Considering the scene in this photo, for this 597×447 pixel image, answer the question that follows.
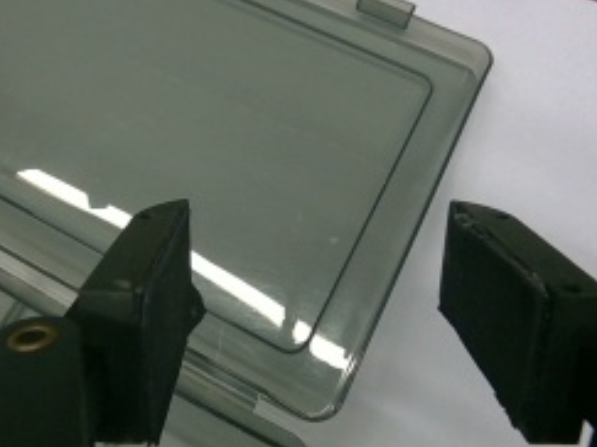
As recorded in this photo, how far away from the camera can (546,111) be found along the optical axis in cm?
18.8

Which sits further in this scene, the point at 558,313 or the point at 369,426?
the point at 369,426

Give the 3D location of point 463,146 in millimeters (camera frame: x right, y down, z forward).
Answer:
(56, -27, 184)

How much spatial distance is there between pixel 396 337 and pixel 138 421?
0.354ft

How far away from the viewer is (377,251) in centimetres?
17.4

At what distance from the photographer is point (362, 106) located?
0.19m

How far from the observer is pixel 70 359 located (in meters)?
0.06

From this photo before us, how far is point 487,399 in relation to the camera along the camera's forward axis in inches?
6.43

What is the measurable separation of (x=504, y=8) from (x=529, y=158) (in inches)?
2.35

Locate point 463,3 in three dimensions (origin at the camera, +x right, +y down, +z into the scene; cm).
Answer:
(6.1, -8.2, 19.9)

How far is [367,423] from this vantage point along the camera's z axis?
161mm

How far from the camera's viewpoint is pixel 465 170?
182mm

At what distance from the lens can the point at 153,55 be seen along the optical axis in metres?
0.19

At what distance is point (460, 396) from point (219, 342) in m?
0.07

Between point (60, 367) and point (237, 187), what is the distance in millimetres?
121

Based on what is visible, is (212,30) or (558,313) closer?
(558,313)

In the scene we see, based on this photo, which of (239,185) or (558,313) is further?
(239,185)

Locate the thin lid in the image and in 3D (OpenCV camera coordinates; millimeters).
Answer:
[160,124], at (-48, -35, 183)
